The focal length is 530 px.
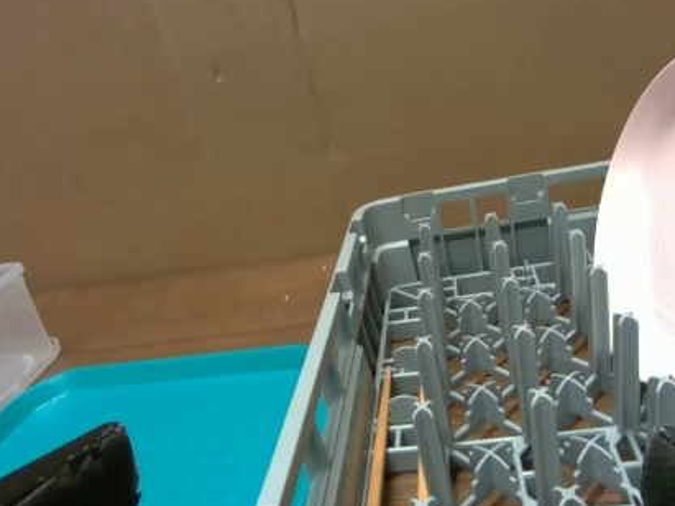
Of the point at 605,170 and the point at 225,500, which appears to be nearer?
the point at 225,500

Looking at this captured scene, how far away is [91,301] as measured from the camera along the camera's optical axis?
0.586 metres

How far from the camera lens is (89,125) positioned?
21.28 inches

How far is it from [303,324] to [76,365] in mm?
193

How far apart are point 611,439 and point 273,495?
18.0cm

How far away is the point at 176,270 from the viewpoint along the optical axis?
0.589 meters

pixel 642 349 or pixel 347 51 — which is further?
pixel 347 51

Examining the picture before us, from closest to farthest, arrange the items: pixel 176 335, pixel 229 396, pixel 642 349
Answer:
pixel 642 349, pixel 229 396, pixel 176 335

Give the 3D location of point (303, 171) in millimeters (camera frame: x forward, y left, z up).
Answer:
(521, 32, 79)

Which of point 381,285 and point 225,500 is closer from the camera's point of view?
point 225,500

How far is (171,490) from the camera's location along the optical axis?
0.987ft

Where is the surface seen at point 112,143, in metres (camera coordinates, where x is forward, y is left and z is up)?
(0.544, 0.219, 0.107)

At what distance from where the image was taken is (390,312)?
400 millimetres

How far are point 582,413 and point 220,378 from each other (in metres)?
0.241

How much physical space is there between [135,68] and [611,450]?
0.491 meters

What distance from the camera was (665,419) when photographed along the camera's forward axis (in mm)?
199

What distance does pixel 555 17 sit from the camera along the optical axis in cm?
43.0

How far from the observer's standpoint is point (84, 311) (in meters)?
0.561

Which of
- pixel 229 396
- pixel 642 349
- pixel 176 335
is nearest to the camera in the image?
pixel 642 349

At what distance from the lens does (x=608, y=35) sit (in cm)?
42.9

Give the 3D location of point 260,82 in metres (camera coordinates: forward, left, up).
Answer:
(0.494, 0.069, 0.155)

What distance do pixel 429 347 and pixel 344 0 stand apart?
32.1cm

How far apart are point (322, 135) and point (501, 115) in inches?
6.50
